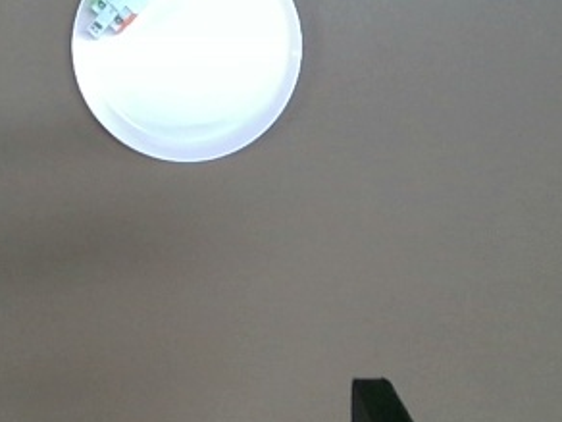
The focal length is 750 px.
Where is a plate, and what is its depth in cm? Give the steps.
Position in the image: (197, 78)
Endpoints: (72, 46), (301, 46)
Size in pixels = 301 - 72 = 229 px
Real size ≈ 18.4 cm
Depth = focal length * real size / size in pixels = 750 * 18.4 / 229 = 60.3 cm
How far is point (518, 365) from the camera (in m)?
0.651
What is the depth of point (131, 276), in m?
0.640
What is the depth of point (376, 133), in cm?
62.3
